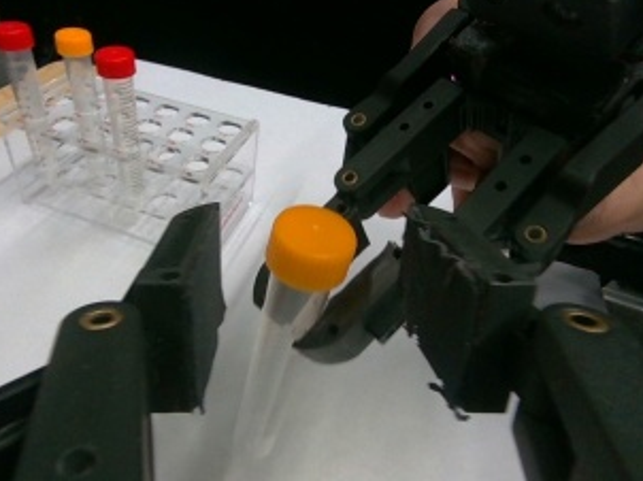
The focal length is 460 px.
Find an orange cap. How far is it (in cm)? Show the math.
Location: (311, 243)
Opposite edges: (272, 237), (350, 259)
Size in pixels = √((350 − 272)² + (259 − 237)²) = 81 px
Real size ≈ 1.9 cm
Depth = focal length × real size ÷ size in pixels = 460 × 1.9 ÷ 81 = 10.8 cm
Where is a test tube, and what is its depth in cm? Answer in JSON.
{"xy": [116, 58], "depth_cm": 24.9}
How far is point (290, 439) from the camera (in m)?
0.231
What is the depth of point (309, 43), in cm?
97.5
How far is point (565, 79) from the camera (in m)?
0.133
